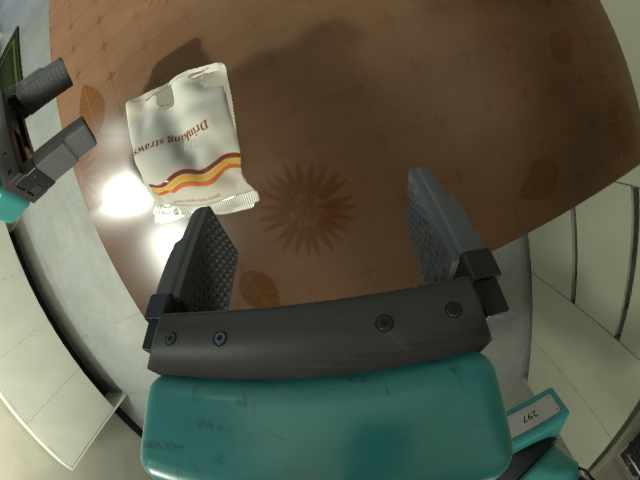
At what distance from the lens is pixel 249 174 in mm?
232

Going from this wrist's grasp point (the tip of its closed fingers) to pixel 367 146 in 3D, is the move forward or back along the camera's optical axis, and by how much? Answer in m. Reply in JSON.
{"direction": "forward", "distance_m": 0.088}

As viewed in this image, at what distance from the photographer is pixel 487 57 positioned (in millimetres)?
182

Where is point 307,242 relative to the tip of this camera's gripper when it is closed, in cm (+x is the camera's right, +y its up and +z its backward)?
(-0.8, -1.4, -11.7)

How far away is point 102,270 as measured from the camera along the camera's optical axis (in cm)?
116.8

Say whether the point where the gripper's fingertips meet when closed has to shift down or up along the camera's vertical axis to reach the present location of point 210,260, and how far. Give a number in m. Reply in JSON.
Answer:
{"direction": "down", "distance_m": 0.021}

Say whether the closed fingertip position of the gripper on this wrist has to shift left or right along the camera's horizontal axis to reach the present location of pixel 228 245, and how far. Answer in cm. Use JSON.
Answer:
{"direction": "left", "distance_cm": 4.5}

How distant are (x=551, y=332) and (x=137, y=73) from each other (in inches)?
60.69

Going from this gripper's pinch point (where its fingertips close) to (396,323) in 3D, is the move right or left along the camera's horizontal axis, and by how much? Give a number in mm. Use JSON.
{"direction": "right", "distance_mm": 22}

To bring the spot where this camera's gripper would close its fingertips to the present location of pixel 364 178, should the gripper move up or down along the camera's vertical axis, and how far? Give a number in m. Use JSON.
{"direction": "up", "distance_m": 0.042}

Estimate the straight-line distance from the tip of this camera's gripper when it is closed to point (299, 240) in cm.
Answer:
11.9

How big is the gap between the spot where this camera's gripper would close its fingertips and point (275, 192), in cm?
11.5

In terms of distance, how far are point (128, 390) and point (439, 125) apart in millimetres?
2438

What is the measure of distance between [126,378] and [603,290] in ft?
8.760

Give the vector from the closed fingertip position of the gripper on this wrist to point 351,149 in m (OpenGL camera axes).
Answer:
(0.031, 0.066, -0.090)

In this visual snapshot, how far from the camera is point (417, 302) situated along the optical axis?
63mm

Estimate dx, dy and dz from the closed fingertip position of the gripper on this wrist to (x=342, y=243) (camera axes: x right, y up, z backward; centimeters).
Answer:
(2.4, -1.5, -11.6)

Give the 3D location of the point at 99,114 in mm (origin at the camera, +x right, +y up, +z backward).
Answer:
(-260, 148, -215)

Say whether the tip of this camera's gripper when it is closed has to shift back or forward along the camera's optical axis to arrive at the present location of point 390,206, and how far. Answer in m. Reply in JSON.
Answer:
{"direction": "forward", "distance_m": 0.103}

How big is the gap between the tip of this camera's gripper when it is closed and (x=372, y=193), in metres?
0.116
